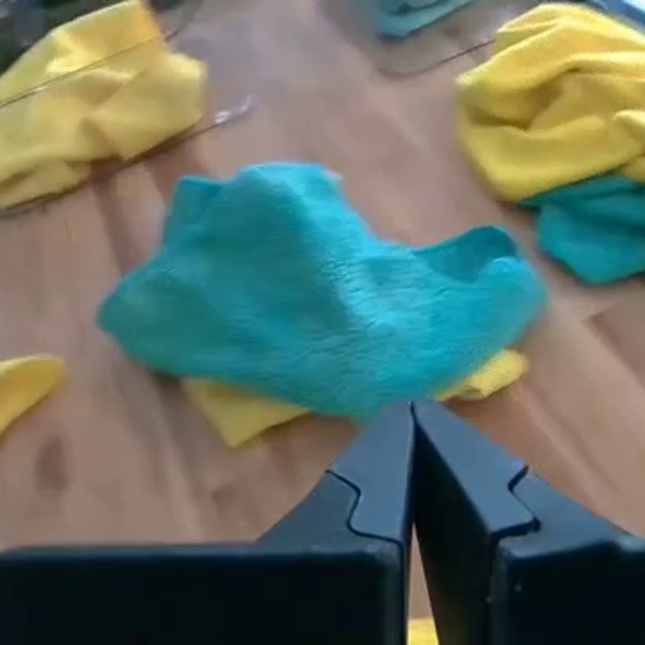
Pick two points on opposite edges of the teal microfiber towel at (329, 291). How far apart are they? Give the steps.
True size ≈ 20.1 cm
Edges: (160, 247), (514, 340)
Size in the image = √((514 − 160)² + (340 − 247)²) = 366 px
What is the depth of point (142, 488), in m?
0.30
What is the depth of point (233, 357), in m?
0.28
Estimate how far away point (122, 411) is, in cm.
32.5
